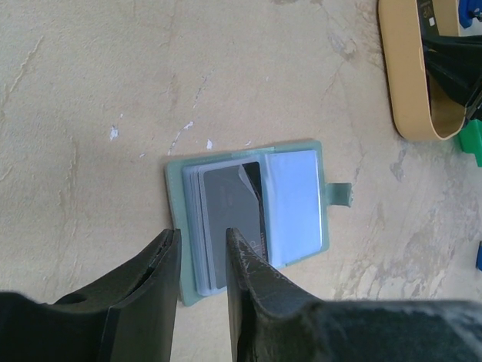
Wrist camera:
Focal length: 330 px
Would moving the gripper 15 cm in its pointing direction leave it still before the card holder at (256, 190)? No.
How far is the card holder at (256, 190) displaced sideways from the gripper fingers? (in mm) Right 36 mm.
